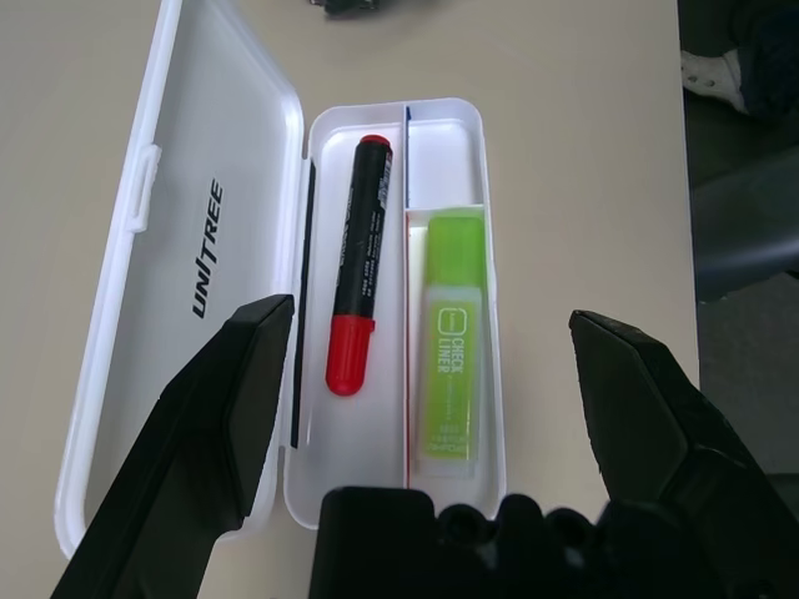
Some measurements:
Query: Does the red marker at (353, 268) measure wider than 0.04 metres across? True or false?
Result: false
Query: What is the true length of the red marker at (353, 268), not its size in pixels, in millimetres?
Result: 123 millimetres end to end.
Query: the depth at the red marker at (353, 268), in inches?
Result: Close to 8.5 inches.
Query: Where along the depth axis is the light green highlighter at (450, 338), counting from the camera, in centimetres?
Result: Estimated at 20.4 centimetres.
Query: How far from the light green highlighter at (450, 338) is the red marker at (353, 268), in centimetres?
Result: Around 5.2 centimetres, point to point.
